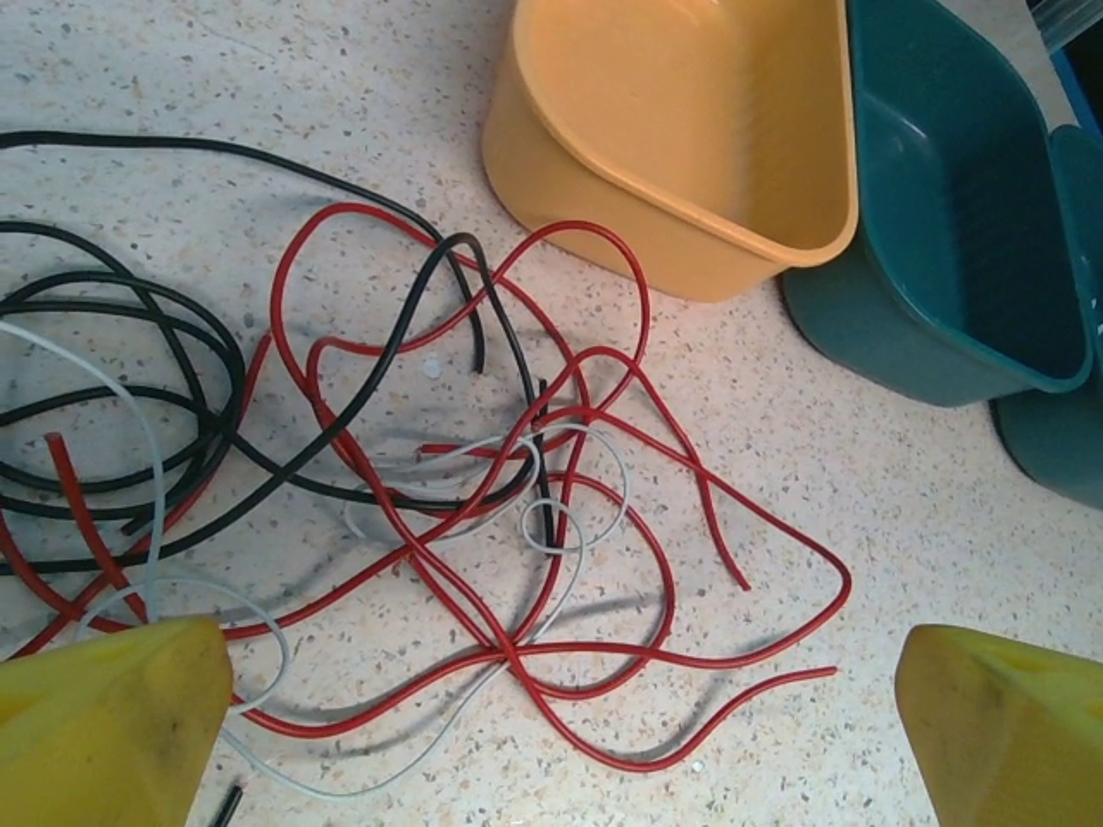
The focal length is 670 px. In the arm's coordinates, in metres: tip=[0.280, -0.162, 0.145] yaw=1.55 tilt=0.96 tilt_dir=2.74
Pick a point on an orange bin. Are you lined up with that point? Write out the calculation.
Orange bin: at (686, 124)
Where the gripper would land, going straight down: (358, 674)
Offset right in the image ~ 0.137 m
Offset up in the image ~ 0.274 m
Image right, in the arm's axes = (cos(yaw), sin(yaw)) = (cos(1.55), sin(1.55)) = (0.021, 1.000)
Image up, in the arm's axes = (-sin(yaw), cos(yaw)) = (-1.000, 0.021)
Move = offset right * image right + offset up * image up = 0.137 * (0.021, 1.000) + 0.274 * (-1.000, 0.021) = (-0.271, 0.143) m
Goal = tip + move = (0.280, -0.162) + (-0.271, 0.143) = (0.009, -0.019) m
Length of the move = sqrt((-0.271)**2 + 0.143**2) = 0.306 m
Lined up (within 0.02 m)? 0.306 >= 0.02, so no
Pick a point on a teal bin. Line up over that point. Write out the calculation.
Teal bin: at (948, 302)
Where the gripper would land, going straight down: (358, 674)
Offset right in the image ~ 0.329 m
Offset up in the image ~ 0.217 m
Image right, in the arm's axes = (cos(yaw), sin(yaw)) = (cos(1.55), sin(1.55)) = (0.021, 1.000)
Image up, in the arm's axes = (-sin(yaw), cos(yaw)) = (-1.000, 0.021)
Move = offset right * image right + offset up * image up = 0.329 * (0.021, 1.000) + 0.217 * (-1.000, 0.021) = (-0.210, 0.334) m
Goal = tip + move = (0.280, -0.162) + (-0.210, 0.334) = (0.070, 0.172) m
Length of the move = sqrt((-0.210)**2 + 0.334**2) = 0.395 m
Lined up before the move (within 0.02 m)? 0.395 >= 0.02, so no
